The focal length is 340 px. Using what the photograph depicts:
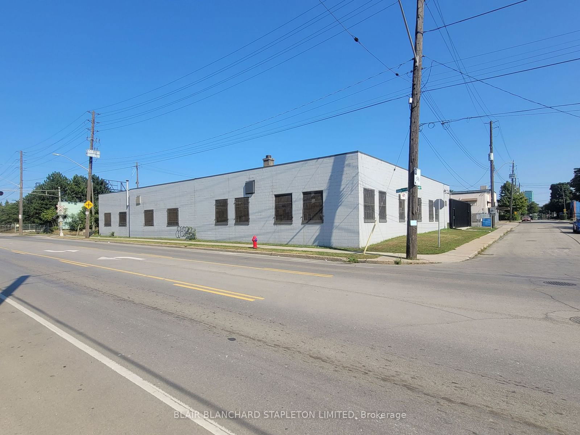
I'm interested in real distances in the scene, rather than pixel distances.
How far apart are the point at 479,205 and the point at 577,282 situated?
211 ft

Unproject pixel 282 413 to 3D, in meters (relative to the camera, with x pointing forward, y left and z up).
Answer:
(3.25, 0.07, -1.88)

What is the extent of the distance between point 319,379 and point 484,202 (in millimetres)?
74059

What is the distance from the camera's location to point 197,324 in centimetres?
599

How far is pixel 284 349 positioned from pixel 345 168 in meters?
16.8

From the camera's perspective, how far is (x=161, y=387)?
380cm

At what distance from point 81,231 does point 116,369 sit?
188ft

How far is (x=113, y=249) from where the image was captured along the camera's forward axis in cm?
2225

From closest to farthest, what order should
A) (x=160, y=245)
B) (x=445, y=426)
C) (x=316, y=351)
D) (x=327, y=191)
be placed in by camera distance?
1. (x=445, y=426)
2. (x=316, y=351)
3. (x=327, y=191)
4. (x=160, y=245)

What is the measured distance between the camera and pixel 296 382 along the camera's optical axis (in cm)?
384

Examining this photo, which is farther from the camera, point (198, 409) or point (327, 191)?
point (327, 191)

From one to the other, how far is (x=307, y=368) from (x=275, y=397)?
2.46ft

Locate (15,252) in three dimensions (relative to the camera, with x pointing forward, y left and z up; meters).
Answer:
(21.12, 17.07, -2.15)

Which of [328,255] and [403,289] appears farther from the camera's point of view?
[328,255]

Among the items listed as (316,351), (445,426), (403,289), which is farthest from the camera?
(403,289)

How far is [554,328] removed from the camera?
5527 mm

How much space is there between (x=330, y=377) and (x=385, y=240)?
20055mm

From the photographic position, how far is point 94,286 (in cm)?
955

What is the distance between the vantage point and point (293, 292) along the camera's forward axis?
27.6 ft

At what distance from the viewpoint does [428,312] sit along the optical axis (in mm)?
6547

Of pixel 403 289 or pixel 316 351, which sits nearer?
pixel 316 351

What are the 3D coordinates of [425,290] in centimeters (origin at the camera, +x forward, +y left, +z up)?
(850, -338, -184)

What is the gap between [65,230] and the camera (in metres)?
57.6
